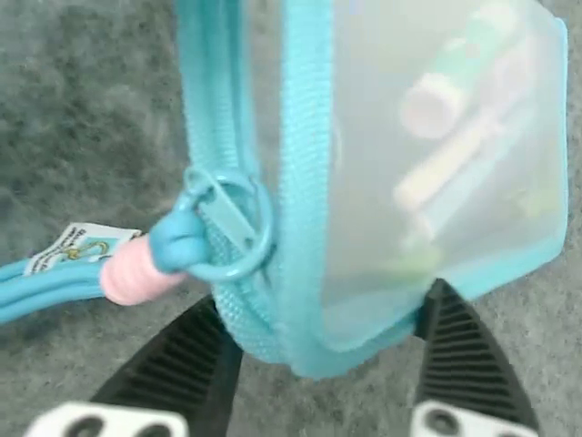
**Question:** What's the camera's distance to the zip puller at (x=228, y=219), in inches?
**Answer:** About 4.0 in.

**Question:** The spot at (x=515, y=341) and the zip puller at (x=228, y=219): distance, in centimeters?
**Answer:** About 18.2 cm.

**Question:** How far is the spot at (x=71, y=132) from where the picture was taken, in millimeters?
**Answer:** About 153 mm.

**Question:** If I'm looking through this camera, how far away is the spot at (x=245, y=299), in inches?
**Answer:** About 4.0 in.

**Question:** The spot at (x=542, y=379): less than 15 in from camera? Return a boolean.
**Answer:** True

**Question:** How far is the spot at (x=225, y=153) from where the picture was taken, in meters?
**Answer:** About 0.106 m.

